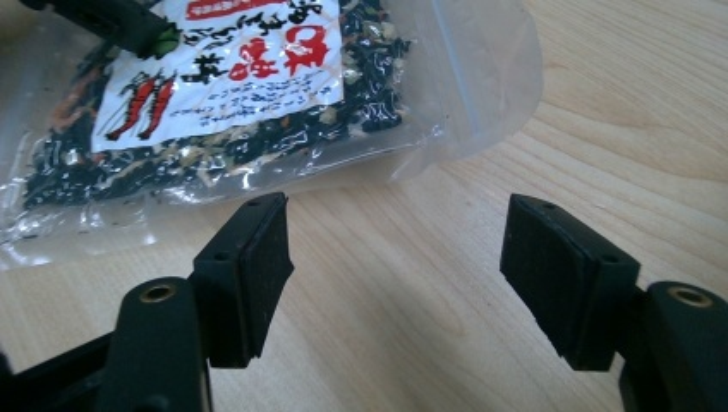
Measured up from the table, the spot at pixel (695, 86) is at 0.0 cm.
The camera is 14.3 cm above the table.
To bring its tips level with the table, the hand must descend 3.8 cm.
